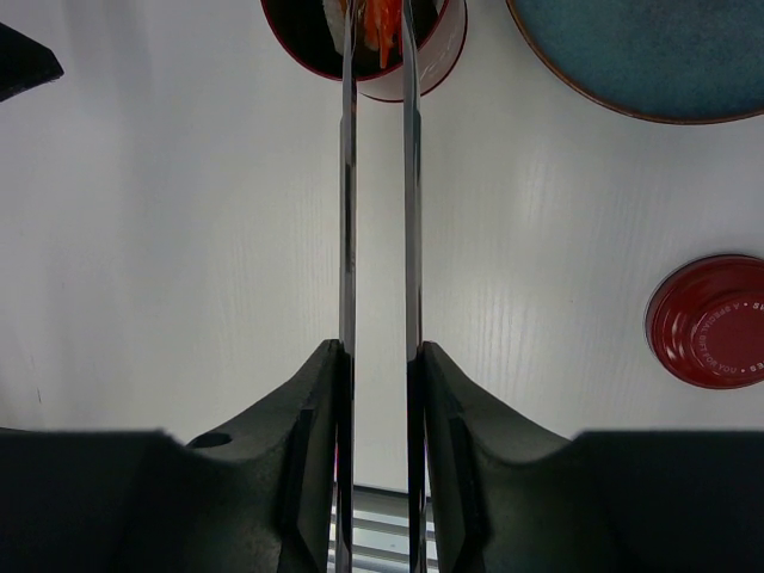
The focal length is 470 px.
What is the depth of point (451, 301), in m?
0.324
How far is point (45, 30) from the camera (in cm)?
32.9
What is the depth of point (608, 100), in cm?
24.4
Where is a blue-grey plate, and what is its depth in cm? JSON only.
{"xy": [659, 60], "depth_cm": 24.5}
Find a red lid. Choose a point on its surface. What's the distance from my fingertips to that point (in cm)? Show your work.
Where the fingertips would meet: at (381, 352), depth ≈ 14.9 cm
Red lid: at (704, 325), depth ≈ 26.8 cm
Ahead = object depth - fingertip depth = 26.8 - 14.9 = 11.9 cm
Right of the fingertips ≈ 18.6 cm
Down from the fingertips ≈ 0.0 cm
Total distance = √(ahead² + right² + down²) = √(11.9² + 18.6² + 0.0²) = 22.1 cm
